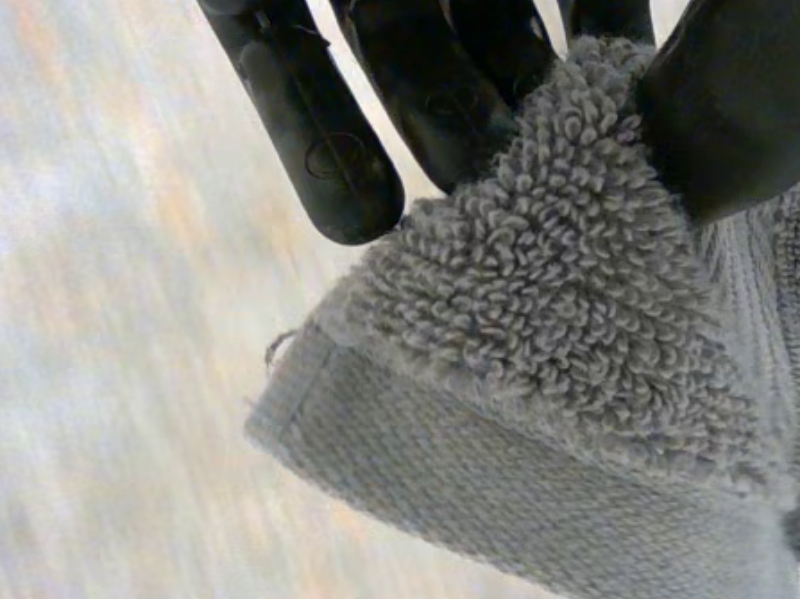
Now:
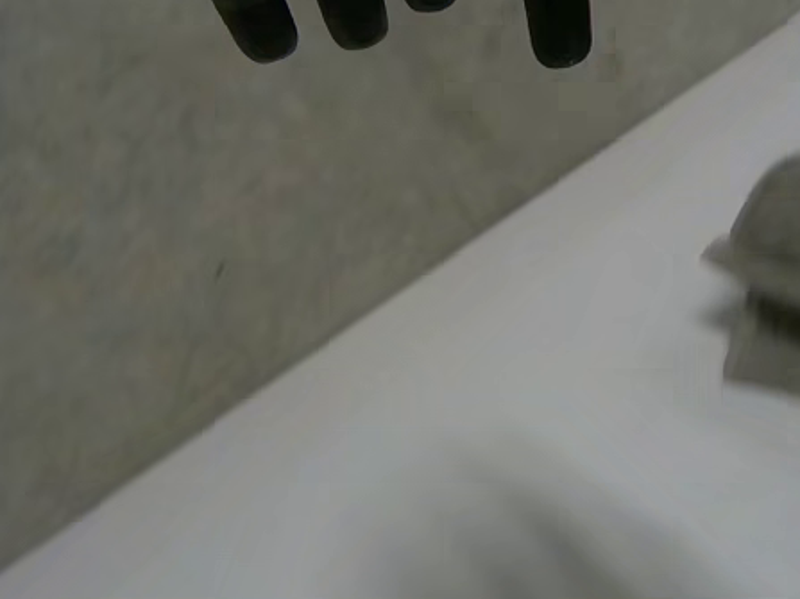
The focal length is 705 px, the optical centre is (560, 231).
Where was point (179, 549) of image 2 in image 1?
out of view
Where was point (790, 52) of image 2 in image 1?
out of view
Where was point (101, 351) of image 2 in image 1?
out of view
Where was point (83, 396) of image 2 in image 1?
out of view
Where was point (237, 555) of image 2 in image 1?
out of view
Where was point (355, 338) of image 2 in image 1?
out of view
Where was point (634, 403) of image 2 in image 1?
out of view
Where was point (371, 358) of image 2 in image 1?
out of view
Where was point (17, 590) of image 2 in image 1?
out of view
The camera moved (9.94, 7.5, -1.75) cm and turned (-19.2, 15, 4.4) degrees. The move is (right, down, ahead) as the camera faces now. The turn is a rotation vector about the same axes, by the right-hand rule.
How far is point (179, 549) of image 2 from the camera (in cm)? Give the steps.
In image 1: out of view, so can't triangulate
Depth ≈ 41.2 cm
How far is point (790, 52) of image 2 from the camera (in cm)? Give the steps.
In image 1: out of view, so can't triangulate
Depth ≈ 74.0 cm
